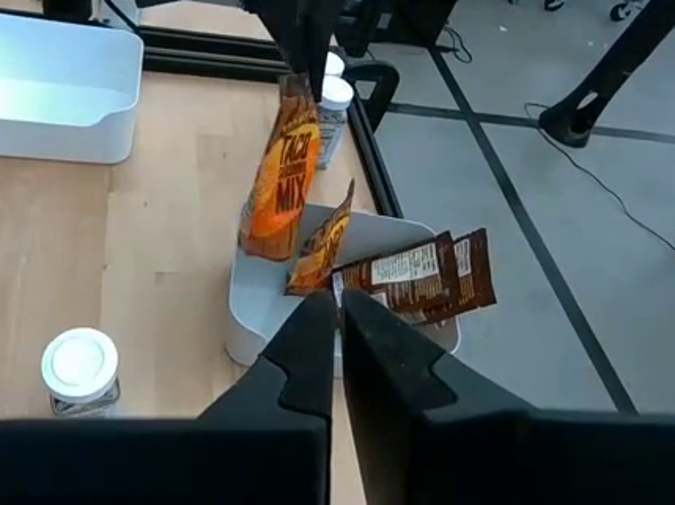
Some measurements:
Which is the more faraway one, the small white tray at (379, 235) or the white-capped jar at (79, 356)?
The small white tray, it's more distant.
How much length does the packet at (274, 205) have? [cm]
11.8 centimetres.
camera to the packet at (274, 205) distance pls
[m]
Maybe 0.328 metres.
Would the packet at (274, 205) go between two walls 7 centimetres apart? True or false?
true
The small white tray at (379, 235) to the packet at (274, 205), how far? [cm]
~19.7 centimetres
